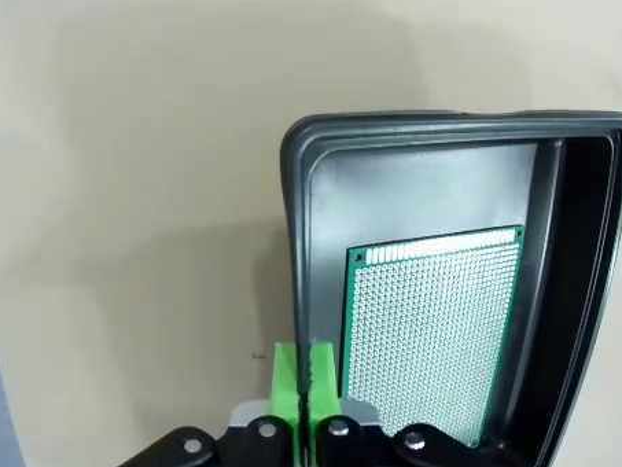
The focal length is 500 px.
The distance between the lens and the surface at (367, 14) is 7.4 in.
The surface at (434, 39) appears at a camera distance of 8.0 in.
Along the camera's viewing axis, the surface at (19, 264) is 6.5 in out.
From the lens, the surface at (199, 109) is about 6.9 in away.
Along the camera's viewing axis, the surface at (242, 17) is 6.8 in out.
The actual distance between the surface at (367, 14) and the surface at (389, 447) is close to 6.4 in.
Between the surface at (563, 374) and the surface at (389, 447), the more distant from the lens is the surface at (563, 374).
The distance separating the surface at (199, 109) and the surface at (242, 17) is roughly 1.5 in.
